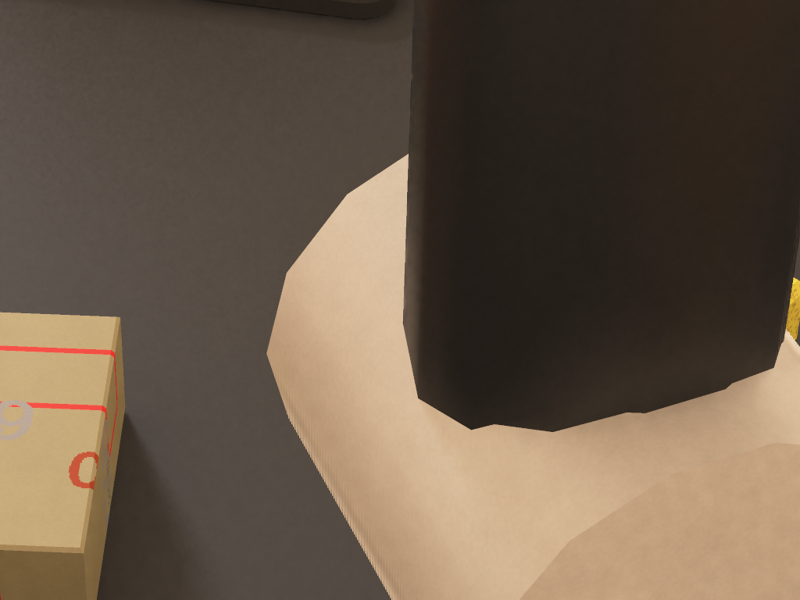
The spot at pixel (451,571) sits 432 millimeters from the camera.
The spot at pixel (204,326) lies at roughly 684 millimeters from the camera.
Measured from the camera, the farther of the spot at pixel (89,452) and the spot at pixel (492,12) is the spot at pixel (89,452).
